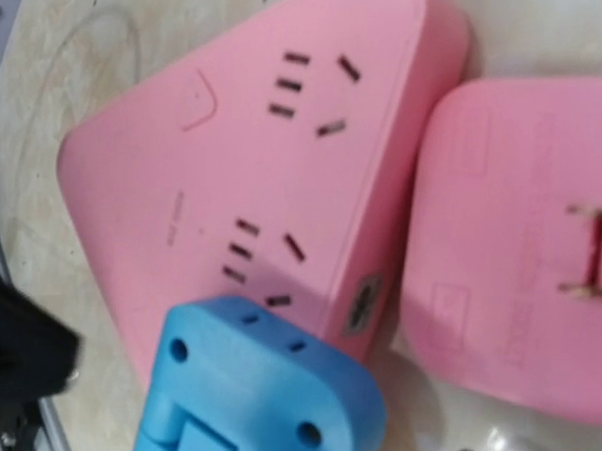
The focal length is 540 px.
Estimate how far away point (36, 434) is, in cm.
31.6
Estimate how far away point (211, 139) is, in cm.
13.6
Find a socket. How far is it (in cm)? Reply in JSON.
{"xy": [248, 174], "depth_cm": 12.9}
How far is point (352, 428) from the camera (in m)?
0.09
